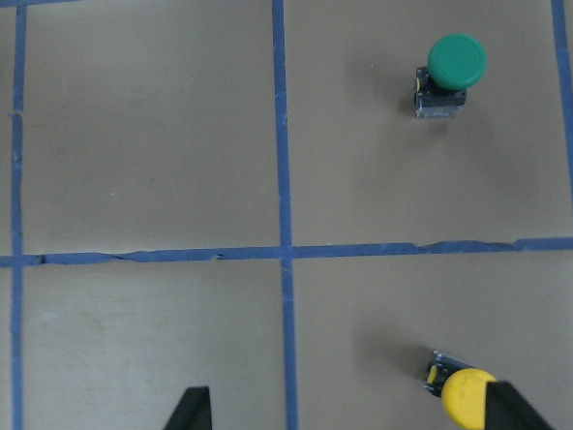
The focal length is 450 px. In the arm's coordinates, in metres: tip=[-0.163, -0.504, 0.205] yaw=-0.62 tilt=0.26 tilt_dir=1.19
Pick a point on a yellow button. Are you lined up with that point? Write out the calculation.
Yellow button: at (463, 394)
Spot straight below the gripper: (345, 340)
Error right in the picture ≈ 0.071 m
Error up in the picture ≈ -0.028 m
Picture right, in the arm's axes = (cos(yaw), sin(yaw)) = (cos(-0.62), sin(-0.62)) = (0.814, -0.581)
Picture up, in the arm's axes = (-sin(yaw), cos(yaw)) = (0.581, 0.814)
Move = error right × picture right + error up × picture up = 0.071 × (0.814, -0.581) + (-0.028) × (0.581, 0.814) = (0.042, -0.064) m
Target = tip + move = (-0.163, -0.504) + (0.042, -0.064) = (-0.121, -0.568) m
Distance to move = √(0.042² + (-0.064)²) = 0.077 m
Lined up (within 0.02 m)? 0.077 ≥ 0.02, so no
